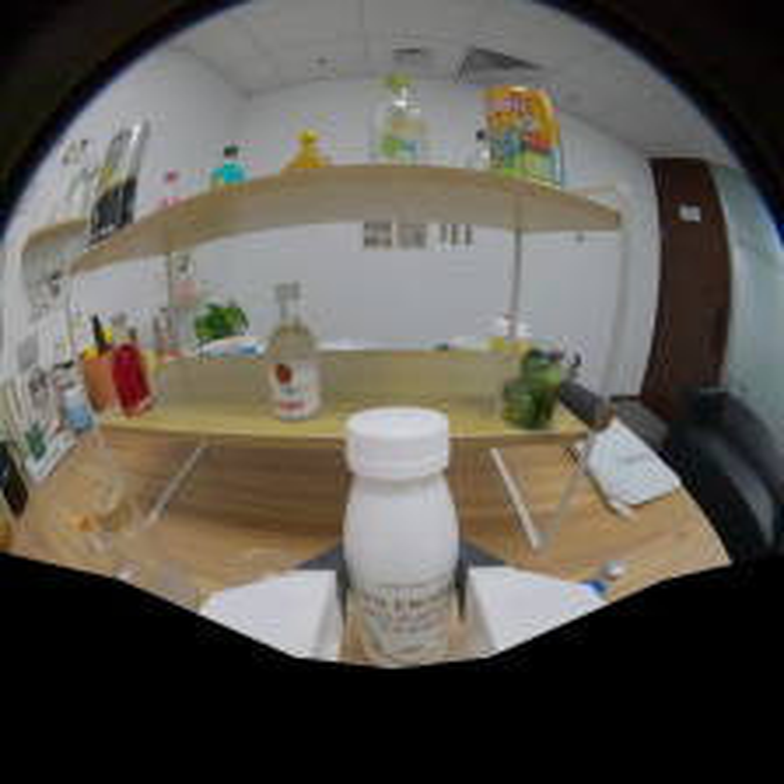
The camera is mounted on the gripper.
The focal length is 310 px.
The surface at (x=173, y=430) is 6.3 in above the table.
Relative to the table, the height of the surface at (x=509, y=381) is 7.7 in.
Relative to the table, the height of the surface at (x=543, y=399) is 7.4 in.
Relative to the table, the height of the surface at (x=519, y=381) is 7.8 in.
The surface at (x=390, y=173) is 12.8 in above the table.
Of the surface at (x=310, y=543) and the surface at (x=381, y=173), the surface at (x=310, y=543) is lower.
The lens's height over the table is 10.9 in.
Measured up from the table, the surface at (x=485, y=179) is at 12.8 in.
